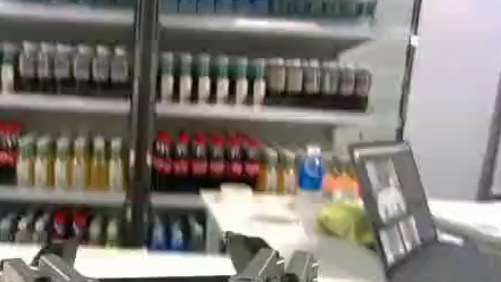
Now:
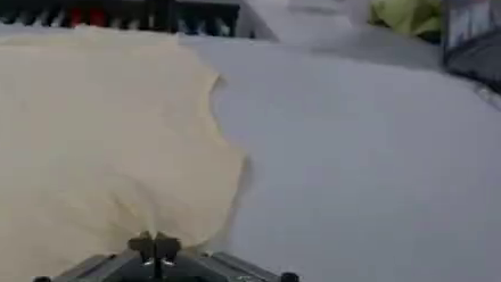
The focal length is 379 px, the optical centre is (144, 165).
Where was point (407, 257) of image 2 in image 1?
out of view
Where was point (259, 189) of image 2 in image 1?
out of view
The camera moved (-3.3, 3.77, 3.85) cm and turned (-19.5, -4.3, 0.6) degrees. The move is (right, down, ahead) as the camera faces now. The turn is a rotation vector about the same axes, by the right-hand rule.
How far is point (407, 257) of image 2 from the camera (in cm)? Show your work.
Match in image 1: out of view, so can't triangulate
Depth by eye ~ 27.0 cm
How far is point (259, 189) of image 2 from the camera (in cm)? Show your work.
Match in image 1: out of view, so can't triangulate
Depth by eye ~ 32.7 cm
